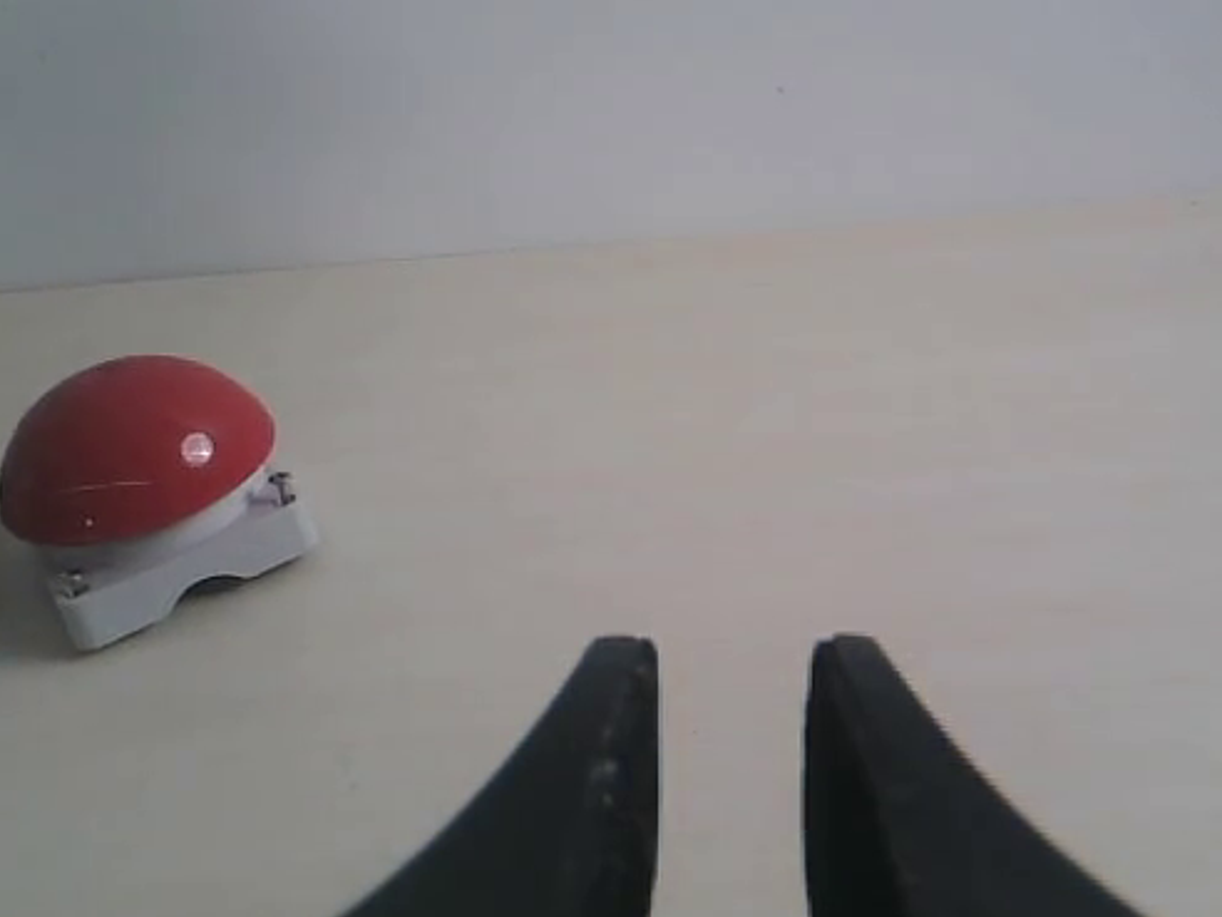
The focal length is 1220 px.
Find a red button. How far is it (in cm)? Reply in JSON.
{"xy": [132, 448], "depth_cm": 41.2}
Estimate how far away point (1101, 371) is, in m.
0.539
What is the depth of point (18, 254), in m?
0.679
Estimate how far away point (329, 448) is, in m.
0.518
